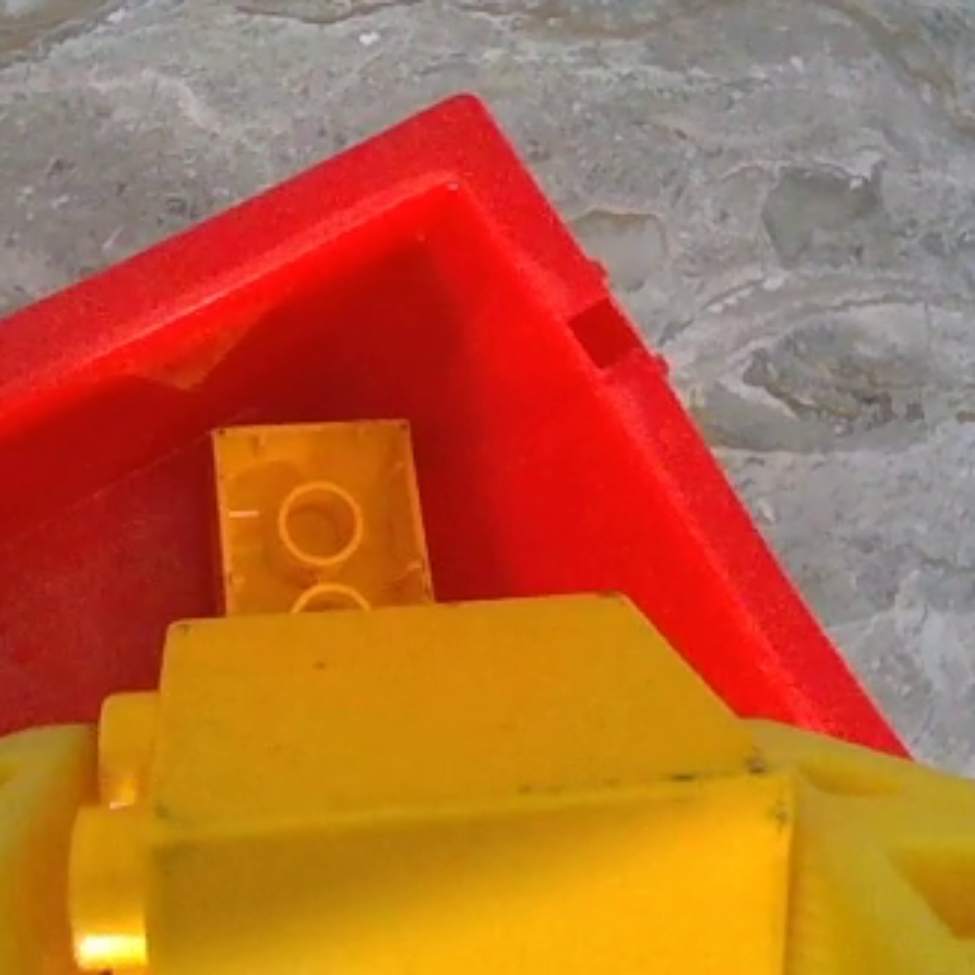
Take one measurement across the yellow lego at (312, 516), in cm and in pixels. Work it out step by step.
Real size ~ 3.1 cm
Edges: (217, 521), (419, 511)
Size in the image = sqrt((419 - 217)**2 + (521 - 511)**2) = 202 px
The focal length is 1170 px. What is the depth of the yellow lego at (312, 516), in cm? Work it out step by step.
Depth = focal length * real size / size in the image = 1170 * 3.1 / 202 = 18.0 cm
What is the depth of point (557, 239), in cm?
14.2
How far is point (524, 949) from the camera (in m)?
0.069
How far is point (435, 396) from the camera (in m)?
0.170
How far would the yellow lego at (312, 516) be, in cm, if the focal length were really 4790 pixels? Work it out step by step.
Depth = focal length * real size / size in the image = 4790 * 3.1 / 202 = 73.5 cm
